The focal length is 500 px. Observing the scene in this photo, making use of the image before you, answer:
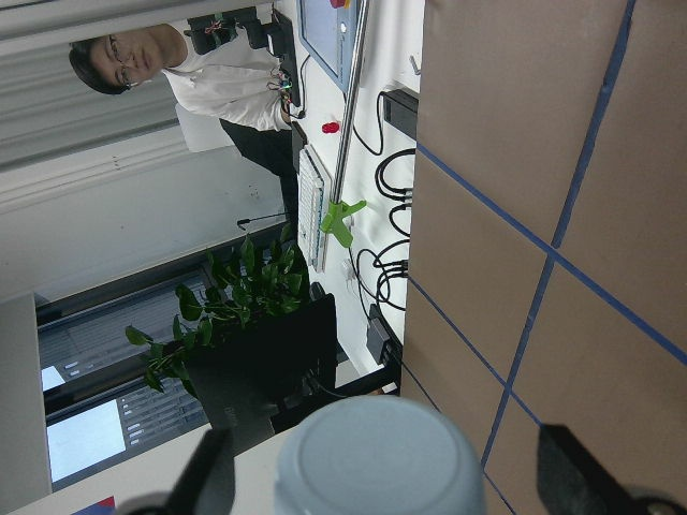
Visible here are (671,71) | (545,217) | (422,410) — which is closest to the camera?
(422,410)

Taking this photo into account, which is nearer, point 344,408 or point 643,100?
point 344,408

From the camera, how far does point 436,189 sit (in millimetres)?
636

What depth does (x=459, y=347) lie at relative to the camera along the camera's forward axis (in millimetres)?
737

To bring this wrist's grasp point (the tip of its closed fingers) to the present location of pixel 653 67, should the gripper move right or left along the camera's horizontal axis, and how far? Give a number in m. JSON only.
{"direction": "right", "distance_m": 0.195}

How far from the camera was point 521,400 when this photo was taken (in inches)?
25.06

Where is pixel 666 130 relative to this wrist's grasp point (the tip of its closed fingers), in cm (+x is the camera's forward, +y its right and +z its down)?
(18.3, 20.9, -14.6)

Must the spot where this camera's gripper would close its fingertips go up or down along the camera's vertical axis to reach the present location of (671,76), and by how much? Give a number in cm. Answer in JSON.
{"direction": "up", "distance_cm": 17.8}

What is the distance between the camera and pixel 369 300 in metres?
1.220

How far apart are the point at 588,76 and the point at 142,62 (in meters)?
1.246

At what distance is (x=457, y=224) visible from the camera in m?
0.622

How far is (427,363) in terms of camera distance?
0.866 meters

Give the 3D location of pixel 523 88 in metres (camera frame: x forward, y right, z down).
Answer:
(0.446, 0.156, -0.150)

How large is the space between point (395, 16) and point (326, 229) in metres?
0.421

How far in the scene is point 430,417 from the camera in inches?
5.52

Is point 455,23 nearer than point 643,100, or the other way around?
point 643,100

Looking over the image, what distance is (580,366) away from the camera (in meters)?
0.511

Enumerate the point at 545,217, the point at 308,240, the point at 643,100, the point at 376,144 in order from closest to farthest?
the point at 643,100 → the point at 545,217 → the point at 376,144 → the point at 308,240

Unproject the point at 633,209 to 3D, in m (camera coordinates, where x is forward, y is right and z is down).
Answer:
(0.389, 0.223, -0.035)

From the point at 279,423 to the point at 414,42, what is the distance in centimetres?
82.7

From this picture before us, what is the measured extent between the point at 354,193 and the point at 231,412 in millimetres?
545

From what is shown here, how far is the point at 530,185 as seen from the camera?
48.1 centimetres

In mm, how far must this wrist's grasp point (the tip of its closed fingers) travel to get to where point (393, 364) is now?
1034

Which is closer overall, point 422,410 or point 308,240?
point 422,410

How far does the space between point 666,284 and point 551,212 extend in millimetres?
119

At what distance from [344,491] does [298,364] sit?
98.3 cm

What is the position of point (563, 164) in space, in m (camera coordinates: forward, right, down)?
(0.436, 0.188, -0.079)
